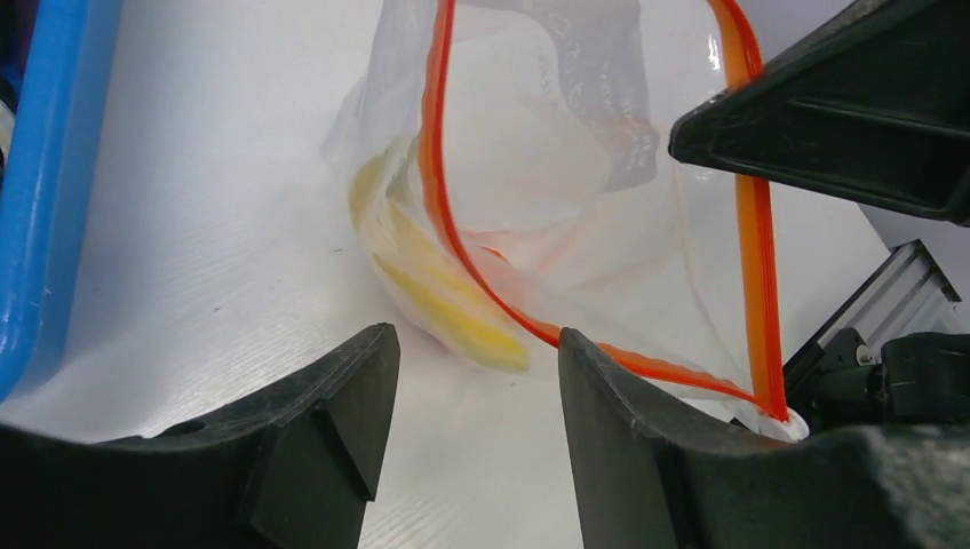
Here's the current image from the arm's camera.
How far forward of the tool tip is the blue bin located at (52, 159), along the tool axis?
(1) 1.7 inches
(2) 7.5 inches
(3) 3.6 inches
Answer: 3
Operator question: is the blue bin on the right of the gripper?
(1) No
(2) Yes
Answer: 1
